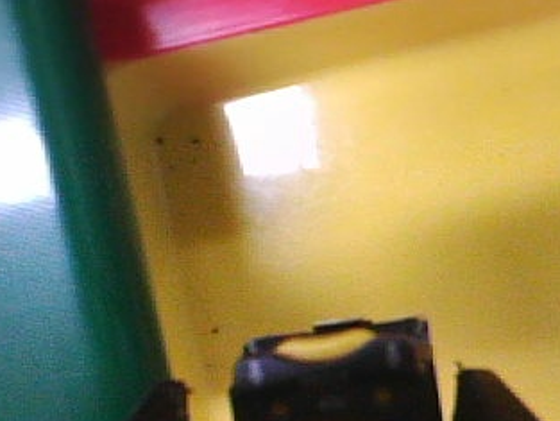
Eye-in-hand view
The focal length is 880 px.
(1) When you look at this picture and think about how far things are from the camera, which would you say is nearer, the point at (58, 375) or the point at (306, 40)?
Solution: point at (58, 375)
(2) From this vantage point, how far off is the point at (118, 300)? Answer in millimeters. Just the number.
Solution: 166
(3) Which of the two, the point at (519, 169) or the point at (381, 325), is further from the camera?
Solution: point at (519, 169)
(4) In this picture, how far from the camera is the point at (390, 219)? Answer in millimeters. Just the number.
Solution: 223
